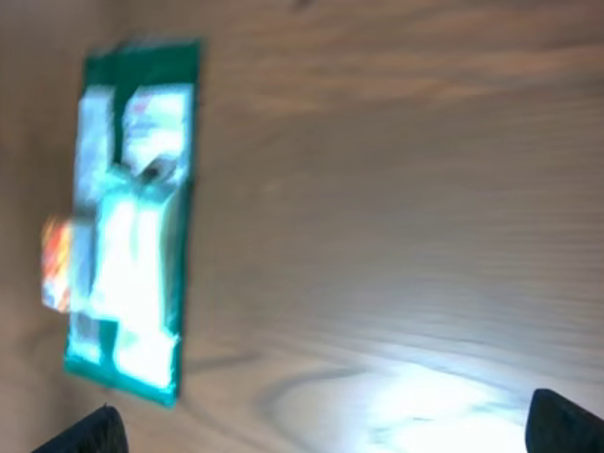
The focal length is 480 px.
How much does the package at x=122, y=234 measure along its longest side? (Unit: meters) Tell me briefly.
Along its longest axis, the package at x=122, y=234 measures 0.300 metres.

